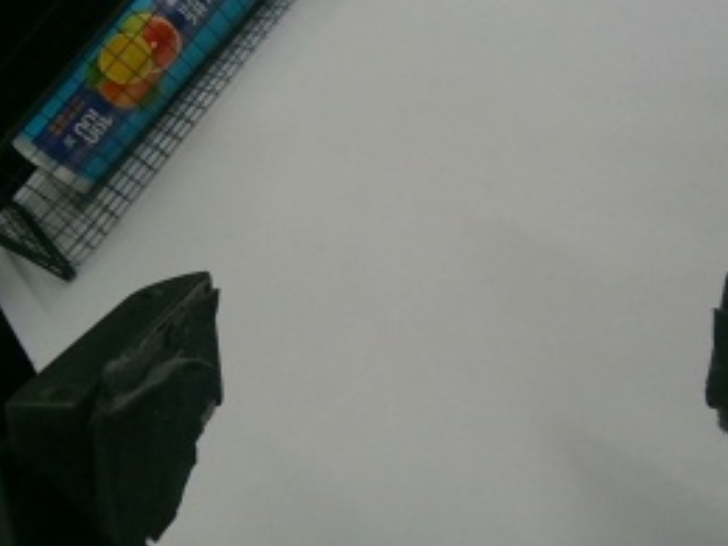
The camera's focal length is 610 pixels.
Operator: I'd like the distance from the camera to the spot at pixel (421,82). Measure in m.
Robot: Around 0.294 metres
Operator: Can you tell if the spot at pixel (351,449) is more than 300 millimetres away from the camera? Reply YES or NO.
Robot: NO
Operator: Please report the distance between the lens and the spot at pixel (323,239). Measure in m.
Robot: Around 0.280 metres
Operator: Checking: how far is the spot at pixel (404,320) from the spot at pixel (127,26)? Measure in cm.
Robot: Around 29.1 centimetres
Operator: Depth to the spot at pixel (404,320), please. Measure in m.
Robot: Around 0.233 metres
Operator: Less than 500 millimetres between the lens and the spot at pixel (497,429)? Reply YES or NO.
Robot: YES
